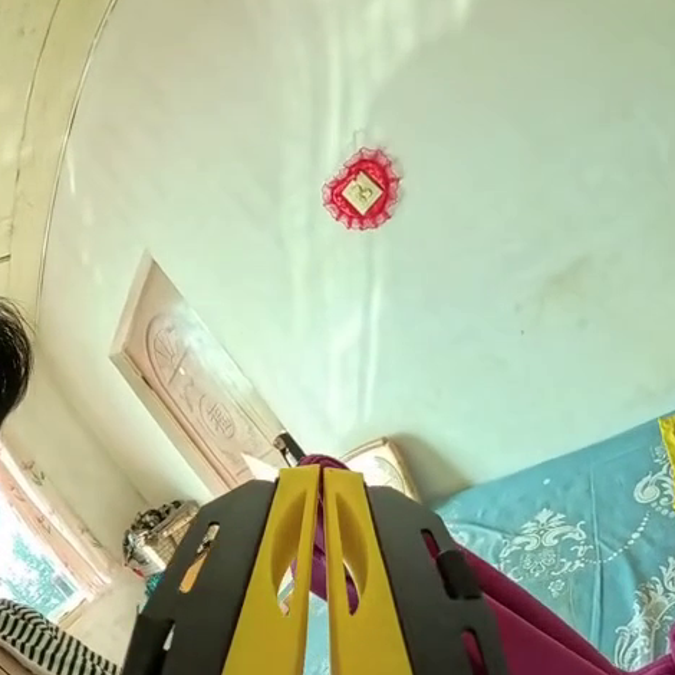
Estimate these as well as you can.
Let me know the depth of the surface at 89,555. In m, please. Reply in plain English. I'd say 2.56 meters.
Let me know the depth of the surface at 559,510. In m, please. Reply in plain English. I'd say 0.88 meters.
Let me know the depth of the surface at 361,117. In m, please. Reply in plain English. I'd say 1.20 meters.
Let me know the depth of the surface at 511,461. In m, please. Reply in plain English. I'd say 1.25 meters.
Let me know the depth of the surface at 454,507. In m, please. Reply in plain English. I'd say 1.28 meters.
